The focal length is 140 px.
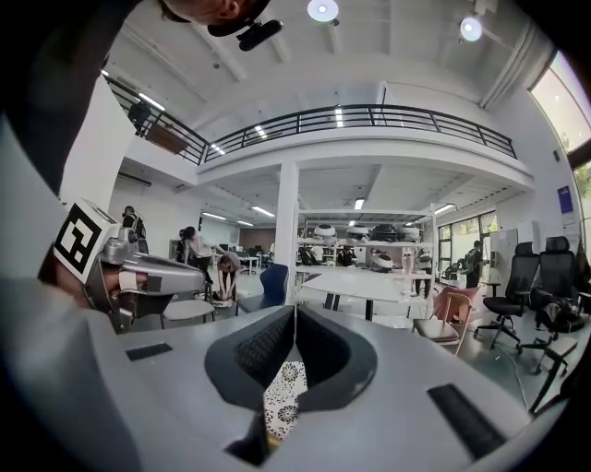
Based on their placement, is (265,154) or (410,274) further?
(265,154)

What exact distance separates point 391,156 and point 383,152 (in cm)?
12.1

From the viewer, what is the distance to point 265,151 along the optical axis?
2.03 meters

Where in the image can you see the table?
(370,281)

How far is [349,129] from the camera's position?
1.60 meters

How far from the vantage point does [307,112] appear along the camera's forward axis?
6.841ft

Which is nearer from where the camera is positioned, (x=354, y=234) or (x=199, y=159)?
(x=354, y=234)

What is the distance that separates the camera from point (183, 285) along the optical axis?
4.65 inches

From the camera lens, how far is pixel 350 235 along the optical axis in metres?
1.74

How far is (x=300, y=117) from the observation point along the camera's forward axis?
7.006 feet

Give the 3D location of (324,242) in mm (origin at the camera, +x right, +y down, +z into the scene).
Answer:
(358, 97, 1764)

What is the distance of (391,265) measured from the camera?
159.9 cm

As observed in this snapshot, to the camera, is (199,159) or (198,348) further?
(199,159)

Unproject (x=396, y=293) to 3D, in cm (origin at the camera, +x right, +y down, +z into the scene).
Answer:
(68.0, 39.7, 78.9)

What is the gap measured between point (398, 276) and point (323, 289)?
1197 mm

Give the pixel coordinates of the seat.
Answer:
[282, 395]

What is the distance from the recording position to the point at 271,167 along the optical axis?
2058mm

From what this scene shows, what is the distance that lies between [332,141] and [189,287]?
2.21m

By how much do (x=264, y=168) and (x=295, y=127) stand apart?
97.3 cm
